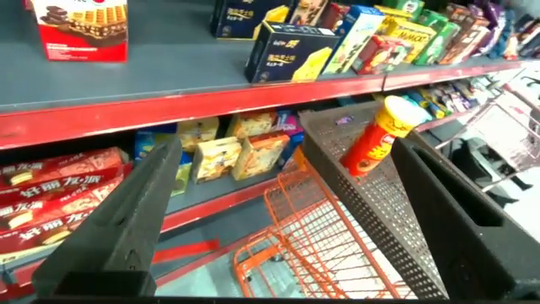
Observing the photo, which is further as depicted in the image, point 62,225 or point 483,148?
point 483,148

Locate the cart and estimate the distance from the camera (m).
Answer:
(371, 203), 0.494 m

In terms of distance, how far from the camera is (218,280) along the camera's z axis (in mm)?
1048

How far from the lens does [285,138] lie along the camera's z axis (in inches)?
30.21

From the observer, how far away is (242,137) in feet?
2.492

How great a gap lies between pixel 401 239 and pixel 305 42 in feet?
1.196

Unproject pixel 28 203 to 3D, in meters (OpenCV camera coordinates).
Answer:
(-0.446, 0.097, 0.513)

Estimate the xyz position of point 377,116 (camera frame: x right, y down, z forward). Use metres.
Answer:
(0.192, -0.060, 0.490)

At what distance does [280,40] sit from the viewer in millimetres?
437

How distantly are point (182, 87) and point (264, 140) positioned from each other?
1.173 feet

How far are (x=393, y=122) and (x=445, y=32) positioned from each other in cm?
55.0

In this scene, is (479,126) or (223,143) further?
(479,126)

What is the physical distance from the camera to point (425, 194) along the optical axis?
0.098 metres

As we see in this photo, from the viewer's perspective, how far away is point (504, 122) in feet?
4.950

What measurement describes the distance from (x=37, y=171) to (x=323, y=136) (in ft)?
1.965

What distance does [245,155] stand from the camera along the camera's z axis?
755 millimetres

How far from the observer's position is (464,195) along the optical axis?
0.089 m

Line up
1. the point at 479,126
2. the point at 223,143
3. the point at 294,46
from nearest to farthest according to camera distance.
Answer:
the point at 294,46 → the point at 223,143 → the point at 479,126
